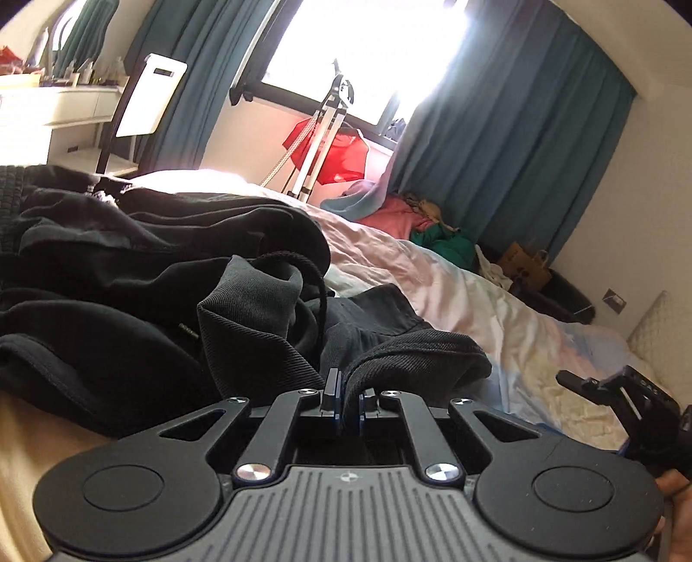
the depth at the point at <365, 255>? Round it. 27 in.
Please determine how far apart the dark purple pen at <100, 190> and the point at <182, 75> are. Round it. I can't find the dark purple pen in this picture.
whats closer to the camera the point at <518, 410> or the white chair The point at <518, 410>.
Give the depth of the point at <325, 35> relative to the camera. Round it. 56 in.
